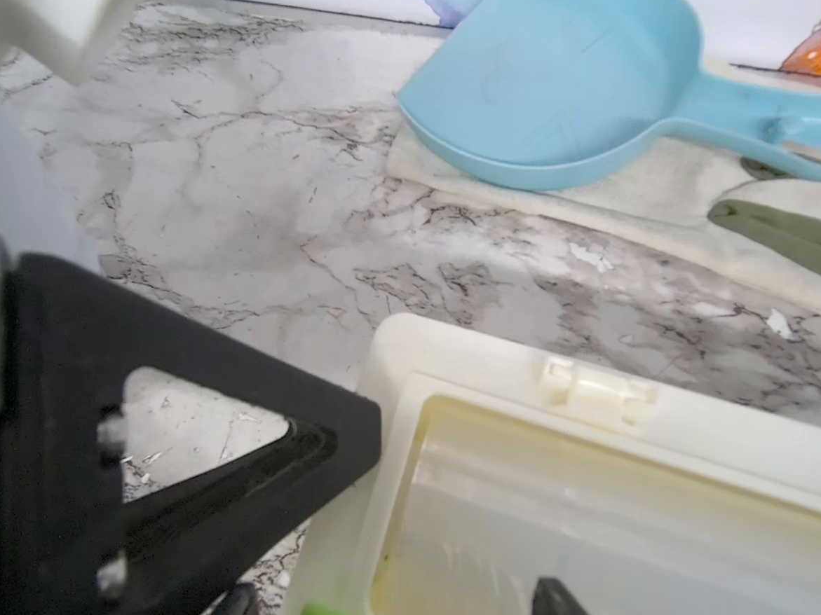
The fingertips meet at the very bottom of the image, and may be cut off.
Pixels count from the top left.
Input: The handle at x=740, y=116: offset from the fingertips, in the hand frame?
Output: 157mm right, 79mm up and 166mm forward
